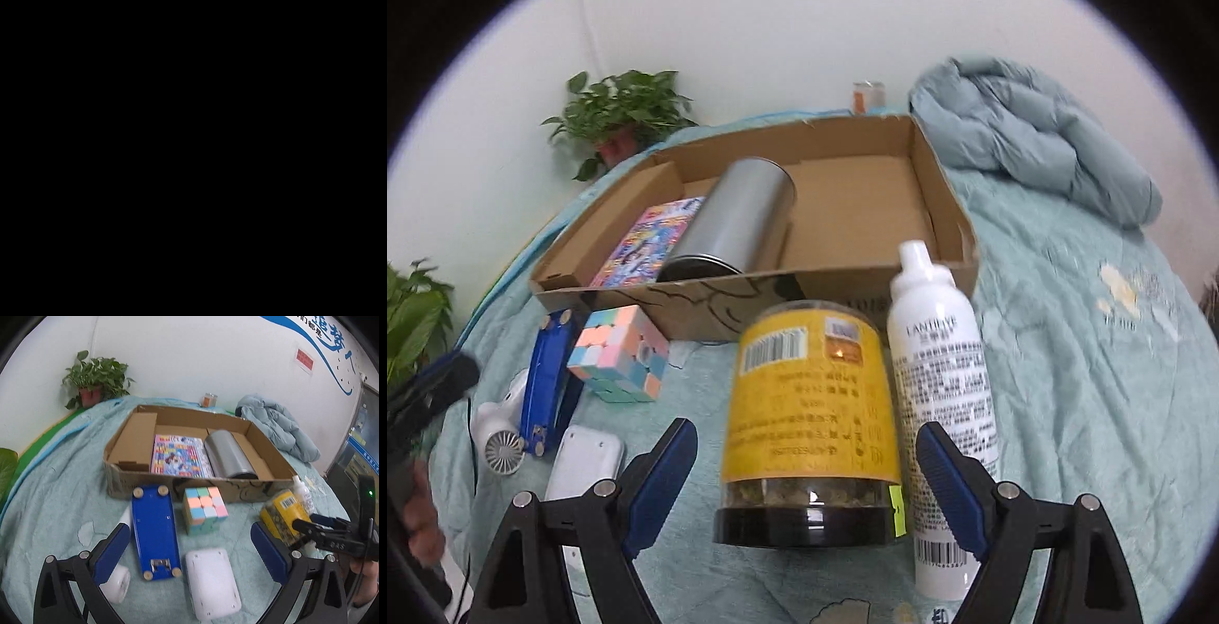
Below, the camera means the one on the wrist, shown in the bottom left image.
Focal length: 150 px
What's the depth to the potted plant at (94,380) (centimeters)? Around 46.6 centimeters
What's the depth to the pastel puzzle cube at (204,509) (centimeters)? Around 20.5 centimeters
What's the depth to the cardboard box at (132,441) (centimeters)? Around 27.4 centimeters
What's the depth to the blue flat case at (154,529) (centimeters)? Around 18.9 centimeters
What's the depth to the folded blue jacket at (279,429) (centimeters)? Around 52.5 centimeters
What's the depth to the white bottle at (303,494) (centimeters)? Around 24.0 centimeters
